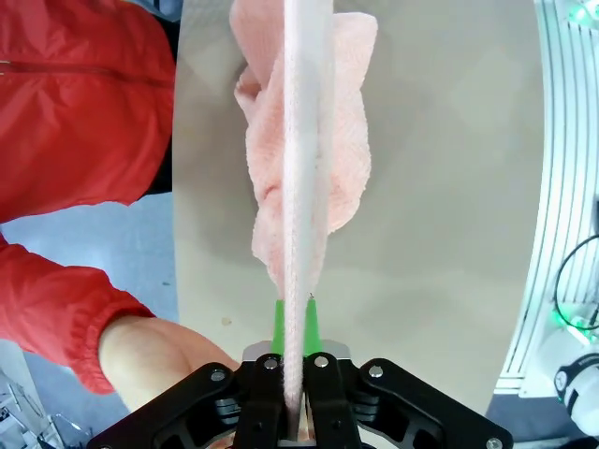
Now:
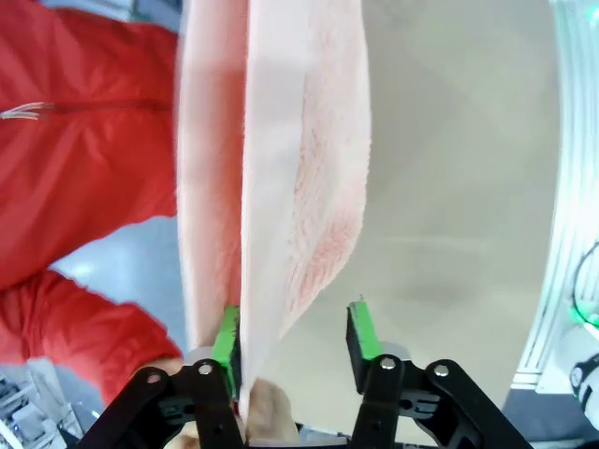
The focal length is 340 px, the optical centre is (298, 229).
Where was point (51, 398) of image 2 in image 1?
[31, 410]
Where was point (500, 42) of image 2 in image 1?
[478, 41]
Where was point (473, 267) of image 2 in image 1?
[451, 272]
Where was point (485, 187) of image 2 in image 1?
[463, 190]
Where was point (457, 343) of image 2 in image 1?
[436, 351]
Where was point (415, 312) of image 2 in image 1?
[392, 320]
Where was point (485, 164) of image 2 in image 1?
[463, 166]
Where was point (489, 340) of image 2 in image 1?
[470, 347]
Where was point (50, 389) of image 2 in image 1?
[29, 401]
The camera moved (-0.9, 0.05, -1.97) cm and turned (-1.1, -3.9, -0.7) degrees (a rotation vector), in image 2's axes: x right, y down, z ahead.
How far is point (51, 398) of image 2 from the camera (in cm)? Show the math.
In image 1: (31, 410)
Lens distortion: too large to triangulate
Depth by eye ≈ 290.7 cm
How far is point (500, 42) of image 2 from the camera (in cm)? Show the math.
In image 1: (478, 41)
Lens distortion: too large to triangulate
Depth by eye ≈ 39.4 cm
